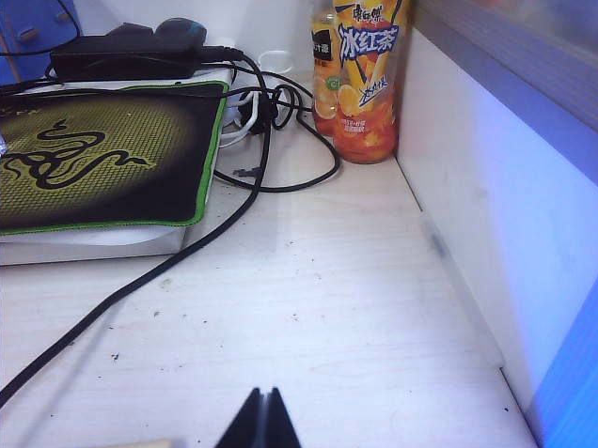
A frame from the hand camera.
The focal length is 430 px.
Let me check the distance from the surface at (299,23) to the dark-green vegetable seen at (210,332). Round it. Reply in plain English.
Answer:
I can't answer that: there isn't a dark-green vegetable in the photo.
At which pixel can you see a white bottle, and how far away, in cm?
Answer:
I can't spot any white bottle.
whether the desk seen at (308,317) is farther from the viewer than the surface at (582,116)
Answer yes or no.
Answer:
Yes
